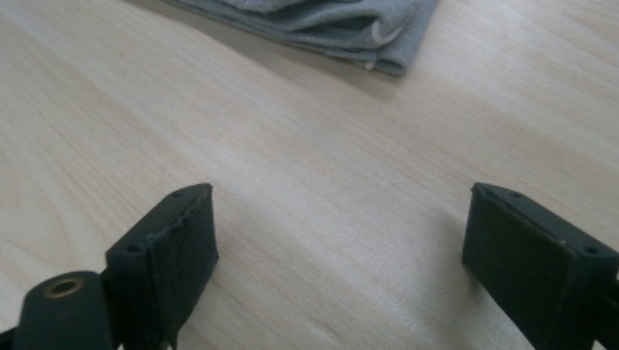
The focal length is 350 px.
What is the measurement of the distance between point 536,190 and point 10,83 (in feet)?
0.655

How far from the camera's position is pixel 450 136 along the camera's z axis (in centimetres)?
12.3

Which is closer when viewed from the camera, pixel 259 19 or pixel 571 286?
pixel 571 286

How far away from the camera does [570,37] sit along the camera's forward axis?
140mm

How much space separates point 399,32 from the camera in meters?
0.134

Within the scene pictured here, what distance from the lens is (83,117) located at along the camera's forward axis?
0.127 metres

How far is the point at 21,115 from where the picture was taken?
0.423 feet

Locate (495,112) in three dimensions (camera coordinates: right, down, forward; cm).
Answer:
(6.8, -2.3, 12.6)

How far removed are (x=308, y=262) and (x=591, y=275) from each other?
68 mm

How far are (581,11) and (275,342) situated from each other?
6.95 inches

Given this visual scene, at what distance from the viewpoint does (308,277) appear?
0.103 meters

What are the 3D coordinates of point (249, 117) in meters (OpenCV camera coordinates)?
(-0.022, -0.021, 0.127)

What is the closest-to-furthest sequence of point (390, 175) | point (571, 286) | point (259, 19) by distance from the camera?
point (571, 286) < point (390, 175) < point (259, 19)

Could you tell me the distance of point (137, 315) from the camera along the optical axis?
62 mm

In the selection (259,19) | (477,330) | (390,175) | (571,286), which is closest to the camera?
(571,286)

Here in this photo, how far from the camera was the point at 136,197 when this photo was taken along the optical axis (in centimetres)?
11.4

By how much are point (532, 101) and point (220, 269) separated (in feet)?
0.410

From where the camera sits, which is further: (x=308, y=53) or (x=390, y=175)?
(x=308, y=53)

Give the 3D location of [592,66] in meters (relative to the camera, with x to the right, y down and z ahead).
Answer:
(0.109, -0.042, 0.134)

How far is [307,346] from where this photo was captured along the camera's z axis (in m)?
0.096

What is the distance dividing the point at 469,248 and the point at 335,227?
0.128ft
